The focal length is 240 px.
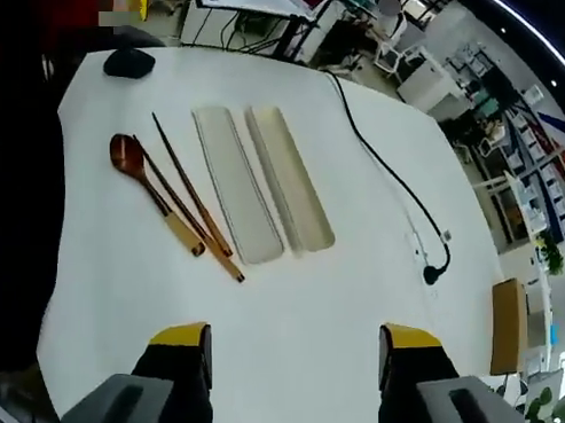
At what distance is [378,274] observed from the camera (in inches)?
13.29

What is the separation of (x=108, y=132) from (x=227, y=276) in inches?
9.84

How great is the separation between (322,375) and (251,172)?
27.3cm

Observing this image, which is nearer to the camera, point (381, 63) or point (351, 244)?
point (351, 244)

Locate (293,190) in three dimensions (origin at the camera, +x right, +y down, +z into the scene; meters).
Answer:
(0.015, -0.028, 0.322)

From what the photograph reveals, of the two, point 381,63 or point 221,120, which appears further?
point 381,63

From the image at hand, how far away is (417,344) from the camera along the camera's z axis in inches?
2.76

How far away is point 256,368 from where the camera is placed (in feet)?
0.703

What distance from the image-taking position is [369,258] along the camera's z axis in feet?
1.127

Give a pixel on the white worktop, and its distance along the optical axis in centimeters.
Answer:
(289, 330), 24.8 centimeters

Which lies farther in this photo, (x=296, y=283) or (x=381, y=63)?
(x=381, y=63)

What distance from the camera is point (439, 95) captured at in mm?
2647

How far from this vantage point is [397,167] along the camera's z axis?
1.621 feet

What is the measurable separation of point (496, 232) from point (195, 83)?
412.9cm

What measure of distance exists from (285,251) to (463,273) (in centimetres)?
48.3

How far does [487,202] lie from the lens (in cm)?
289.2

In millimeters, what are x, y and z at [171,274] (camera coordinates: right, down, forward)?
(-114, 63, 223)

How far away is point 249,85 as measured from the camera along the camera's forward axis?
404mm
